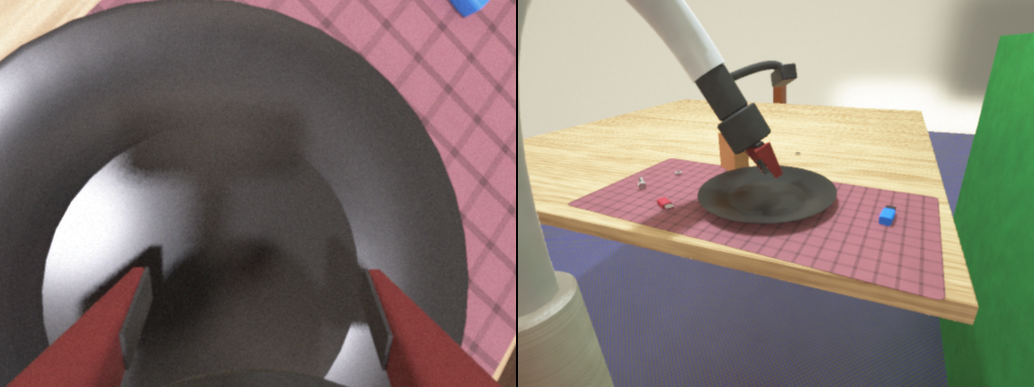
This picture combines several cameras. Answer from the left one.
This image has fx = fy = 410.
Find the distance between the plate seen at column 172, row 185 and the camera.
178 mm
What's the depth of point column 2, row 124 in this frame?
150 mm
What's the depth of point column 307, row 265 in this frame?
196 mm
